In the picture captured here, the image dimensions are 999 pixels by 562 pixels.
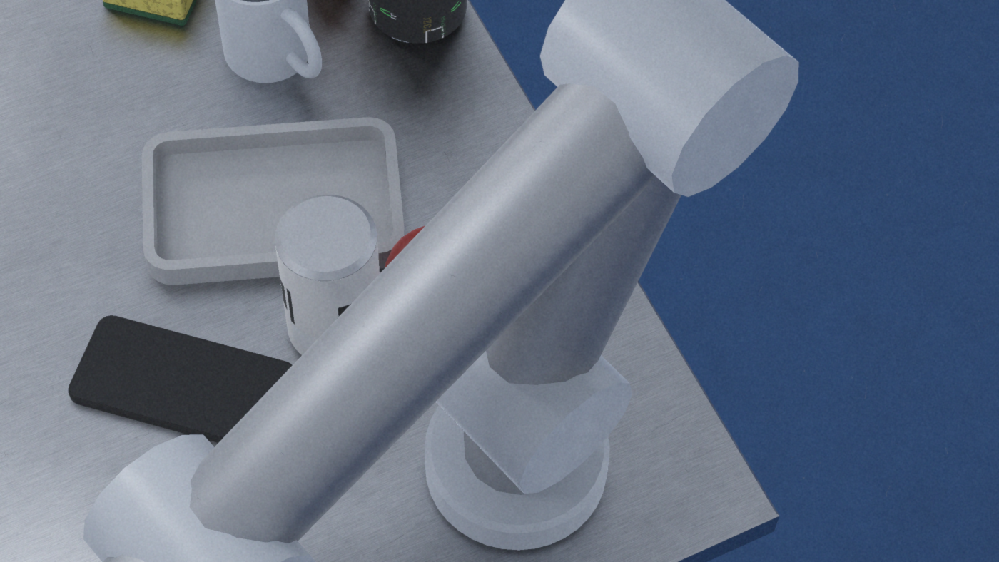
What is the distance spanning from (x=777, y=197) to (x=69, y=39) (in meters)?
1.273

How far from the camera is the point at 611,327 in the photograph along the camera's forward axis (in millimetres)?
1113

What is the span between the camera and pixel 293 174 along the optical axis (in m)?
1.396

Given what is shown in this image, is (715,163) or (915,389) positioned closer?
(715,163)

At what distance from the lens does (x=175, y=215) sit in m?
1.375

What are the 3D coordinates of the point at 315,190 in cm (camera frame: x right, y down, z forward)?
(-13.4, -6.6, 138.9)

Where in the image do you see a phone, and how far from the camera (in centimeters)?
[170, 378], 130.0 centimeters

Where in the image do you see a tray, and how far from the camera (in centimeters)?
(250, 186), 138.9 centimeters

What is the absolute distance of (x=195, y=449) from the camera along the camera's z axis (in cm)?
109.6

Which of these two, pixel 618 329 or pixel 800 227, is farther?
pixel 800 227

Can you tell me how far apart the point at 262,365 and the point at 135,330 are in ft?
0.306

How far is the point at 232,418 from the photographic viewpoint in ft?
4.218

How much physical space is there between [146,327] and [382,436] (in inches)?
13.02

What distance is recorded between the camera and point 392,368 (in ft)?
3.365

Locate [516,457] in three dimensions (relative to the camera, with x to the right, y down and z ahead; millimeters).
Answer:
(10, 105, 1131)

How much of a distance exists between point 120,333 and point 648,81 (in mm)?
508

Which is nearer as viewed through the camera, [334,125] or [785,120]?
[334,125]

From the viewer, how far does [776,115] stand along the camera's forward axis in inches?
40.00

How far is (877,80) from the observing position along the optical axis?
8.615 ft
